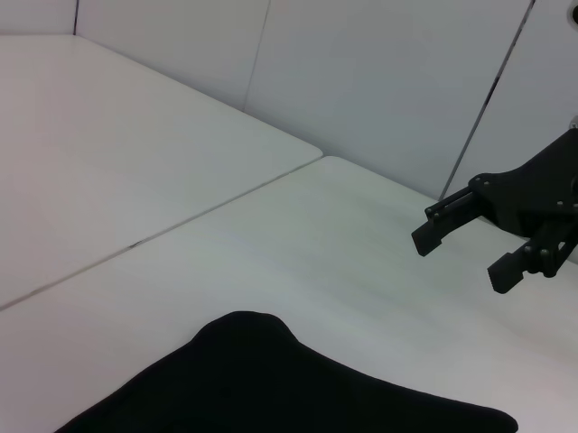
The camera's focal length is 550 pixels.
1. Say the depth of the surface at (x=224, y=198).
~0.653 metres
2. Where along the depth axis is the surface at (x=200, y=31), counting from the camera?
~0.939 metres
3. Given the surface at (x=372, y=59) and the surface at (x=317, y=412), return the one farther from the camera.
the surface at (x=372, y=59)
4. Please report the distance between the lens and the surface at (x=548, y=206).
~0.399 metres
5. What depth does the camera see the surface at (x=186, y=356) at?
~0.411 metres
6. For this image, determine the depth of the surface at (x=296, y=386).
~0.412 metres
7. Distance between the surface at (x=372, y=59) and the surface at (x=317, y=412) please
~0.581 metres
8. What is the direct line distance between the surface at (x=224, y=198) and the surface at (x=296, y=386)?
~0.294 metres
